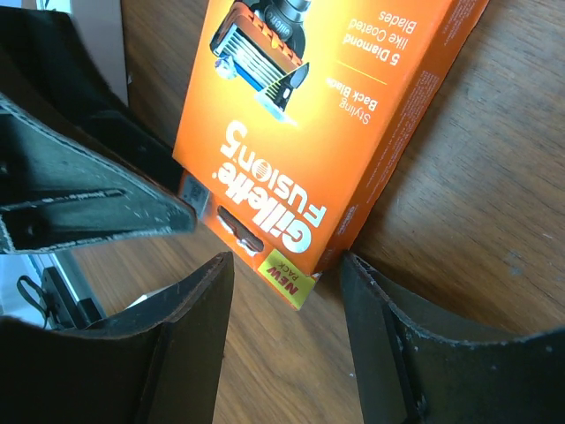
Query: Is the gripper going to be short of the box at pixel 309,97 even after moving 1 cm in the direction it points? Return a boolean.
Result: true
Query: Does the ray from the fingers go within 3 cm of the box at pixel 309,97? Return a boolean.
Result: false
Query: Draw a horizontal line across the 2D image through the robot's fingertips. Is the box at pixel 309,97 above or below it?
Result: above
